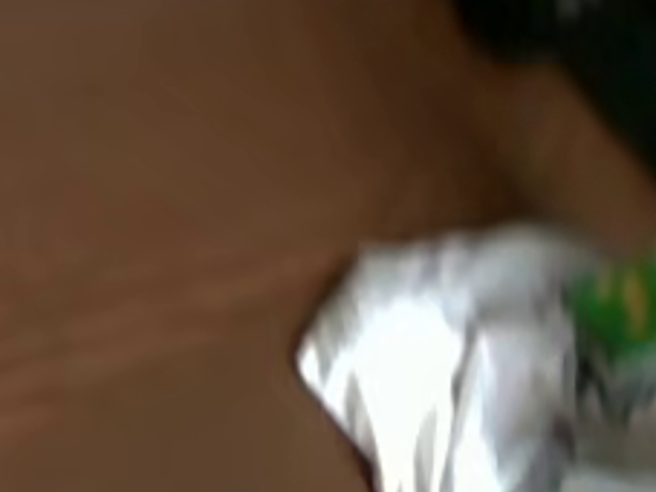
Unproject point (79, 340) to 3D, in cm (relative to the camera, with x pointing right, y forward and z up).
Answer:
(-11.3, 41.5, -4.3)

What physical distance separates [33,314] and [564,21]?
1.472ft

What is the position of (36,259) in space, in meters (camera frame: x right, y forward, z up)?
(-0.134, 0.416, -0.006)

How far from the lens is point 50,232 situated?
425 millimetres

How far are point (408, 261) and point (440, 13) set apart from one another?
19.3cm

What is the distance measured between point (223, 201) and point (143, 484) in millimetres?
154

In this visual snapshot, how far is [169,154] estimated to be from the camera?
0.48 meters

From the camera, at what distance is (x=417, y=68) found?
61.5cm

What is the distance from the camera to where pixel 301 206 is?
519 millimetres

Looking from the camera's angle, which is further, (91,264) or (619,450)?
(619,450)

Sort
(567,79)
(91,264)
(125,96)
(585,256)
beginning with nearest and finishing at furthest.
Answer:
(91,264)
(125,96)
(585,256)
(567,79)

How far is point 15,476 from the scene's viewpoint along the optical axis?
0.38 meters

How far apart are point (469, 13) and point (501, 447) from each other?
0.29 meters

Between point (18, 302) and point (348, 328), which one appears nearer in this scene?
point (18, 302)

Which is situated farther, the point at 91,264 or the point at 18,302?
the point at 91,264

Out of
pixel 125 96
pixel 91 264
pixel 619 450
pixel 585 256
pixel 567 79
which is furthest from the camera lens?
pixel 567 79

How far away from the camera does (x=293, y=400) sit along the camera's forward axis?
0.47 meters

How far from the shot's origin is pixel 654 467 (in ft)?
1.68

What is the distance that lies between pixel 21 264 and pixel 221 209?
0.12m

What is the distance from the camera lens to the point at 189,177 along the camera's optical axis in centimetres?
48.2

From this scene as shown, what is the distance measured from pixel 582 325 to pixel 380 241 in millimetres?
122

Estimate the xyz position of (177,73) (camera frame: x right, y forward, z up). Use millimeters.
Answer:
(-82, 501, 93)

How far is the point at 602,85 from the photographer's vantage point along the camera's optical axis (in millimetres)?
709
